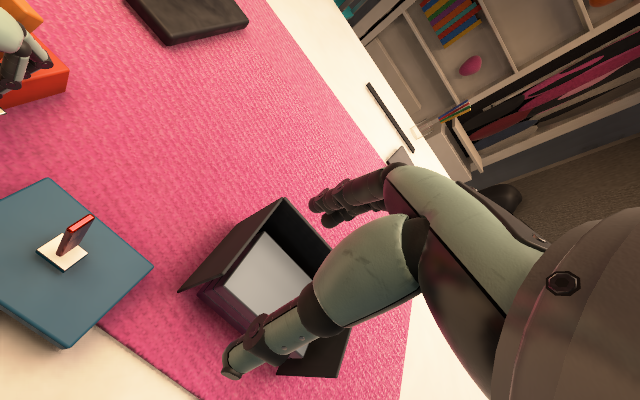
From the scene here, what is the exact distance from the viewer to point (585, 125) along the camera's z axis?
2673 millimetres

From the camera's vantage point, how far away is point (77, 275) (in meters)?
0.273

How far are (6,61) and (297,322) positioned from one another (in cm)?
33.0

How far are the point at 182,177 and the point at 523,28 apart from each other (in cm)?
303.3

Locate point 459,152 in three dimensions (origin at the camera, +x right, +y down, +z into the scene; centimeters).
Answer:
(141.9, -48.3, 283.7)

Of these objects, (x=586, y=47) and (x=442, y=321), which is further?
(x=586, y=47)

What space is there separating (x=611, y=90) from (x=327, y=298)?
130.74 inches

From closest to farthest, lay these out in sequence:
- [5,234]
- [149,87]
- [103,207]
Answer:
[5,234], [103,207], [149,87]

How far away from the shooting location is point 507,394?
43mm

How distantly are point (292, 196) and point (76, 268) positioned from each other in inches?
14.12

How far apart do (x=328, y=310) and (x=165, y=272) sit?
13.53 inches

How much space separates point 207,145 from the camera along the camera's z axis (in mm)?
473

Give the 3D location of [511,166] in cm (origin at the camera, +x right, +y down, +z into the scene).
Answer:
(215.0, -37.6, 313.1)

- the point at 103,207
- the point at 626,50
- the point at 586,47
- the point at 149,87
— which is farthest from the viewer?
the point at 586,47

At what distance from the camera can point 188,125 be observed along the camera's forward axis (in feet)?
1.512

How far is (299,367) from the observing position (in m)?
0.388

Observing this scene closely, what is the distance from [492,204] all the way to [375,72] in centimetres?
133.6

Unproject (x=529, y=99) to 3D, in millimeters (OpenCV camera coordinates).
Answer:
(1981, -950, 2636)

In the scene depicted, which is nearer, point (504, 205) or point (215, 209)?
point (215, 209)

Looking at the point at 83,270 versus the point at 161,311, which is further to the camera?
the point at 161,311

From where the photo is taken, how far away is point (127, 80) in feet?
1.362

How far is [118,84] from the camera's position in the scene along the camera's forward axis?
1.323ft

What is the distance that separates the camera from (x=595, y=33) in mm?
2109
